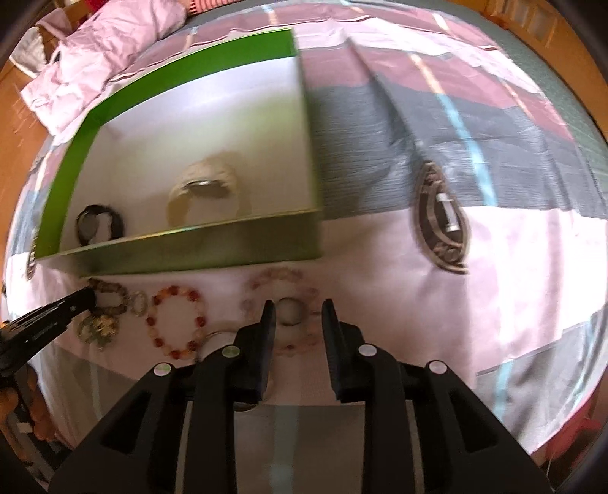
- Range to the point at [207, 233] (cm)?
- about 10.0 centimeters
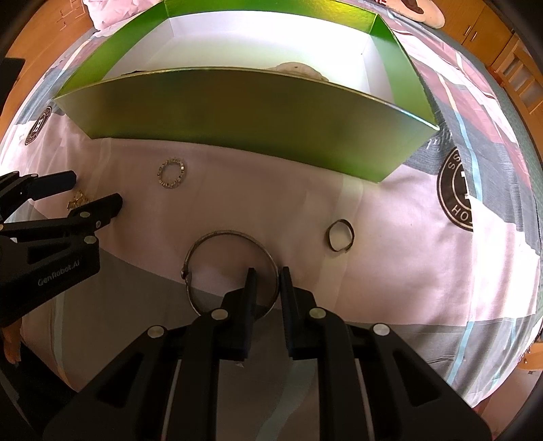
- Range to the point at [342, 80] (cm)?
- about 17.0 centimeters
